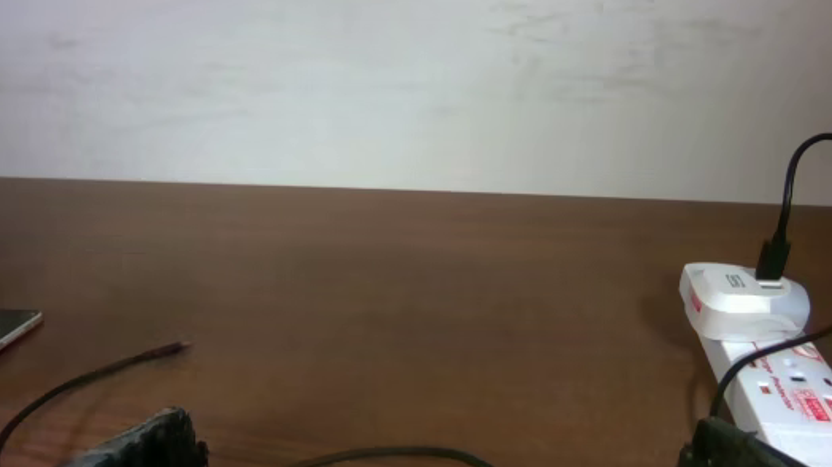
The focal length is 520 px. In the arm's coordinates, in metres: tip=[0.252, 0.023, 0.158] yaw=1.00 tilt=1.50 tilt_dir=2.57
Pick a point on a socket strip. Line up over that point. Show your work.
Socket strip: at (785, 385)
Where the gripper would land: below the image
Offset right in the image ≈ 0.197 m
Offset up in the image ≈ 0.162 m
Image right, in the arm's axes = (cos(yaw), sin(yaw)) = (cos(1.00), sin(1.00)) = (0.540, 0.841)
Image up, in the arm's axes = (-sin(yaw), cos(yaw)) = (-0.841, 0.540)
Move = offset right × image right + offset up × image up = 0.197 × (0.540, 0.841) + 0.162 × (-0.841, 0.540) = (-0.030, 0.253) m
Target = tip + move = (0.252, 0.023) + (-0.030, 0.253) = (0.222, 0.276) m
Length of the move = √((-0.030)² + 0.253²) = 0.255 m
Lined up to begin with (within 0.02 m)? 0.255 ≥ 0.02, so no
